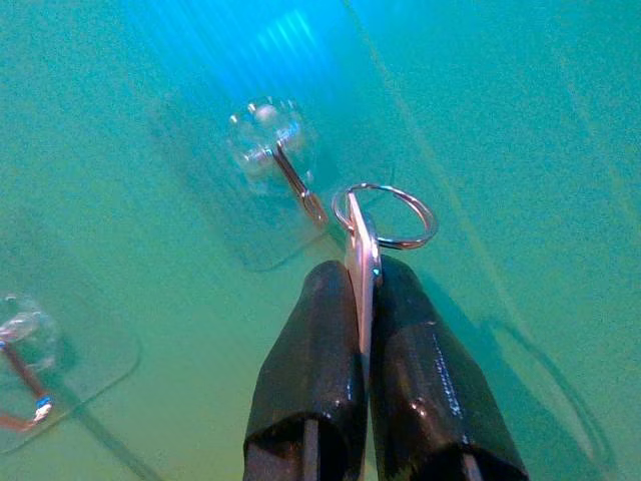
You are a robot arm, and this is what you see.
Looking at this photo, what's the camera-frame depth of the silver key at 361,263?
I'd say 3.3 inches.
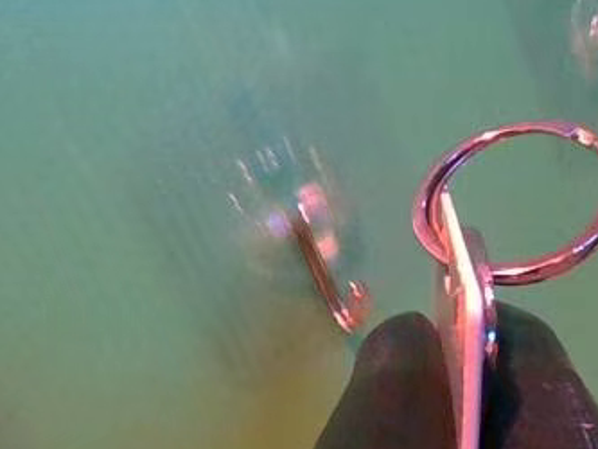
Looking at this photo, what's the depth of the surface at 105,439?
I'd say 5.4 inches.
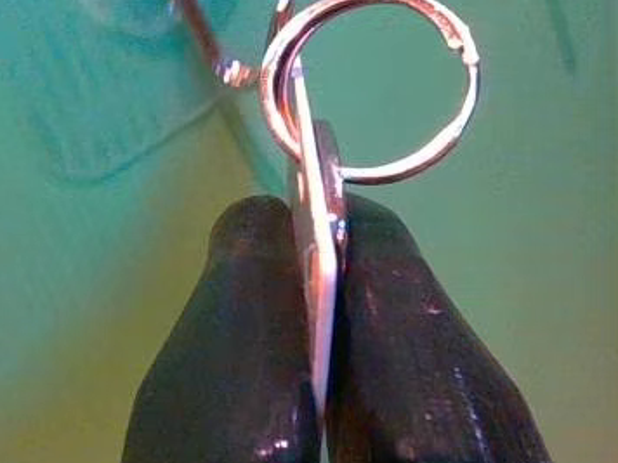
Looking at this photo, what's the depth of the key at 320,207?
I'd say 3.1 inches.
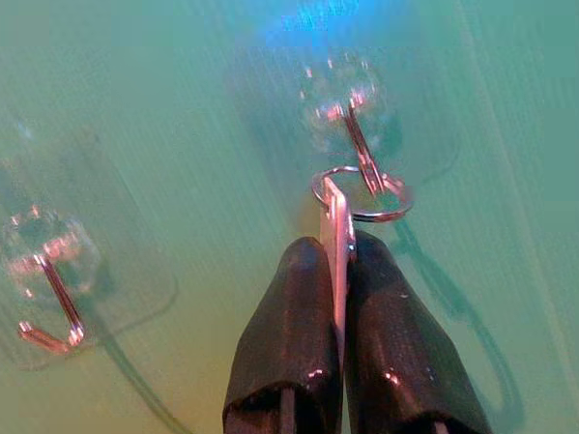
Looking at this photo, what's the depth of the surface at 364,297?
I'd say 2.8 inches.
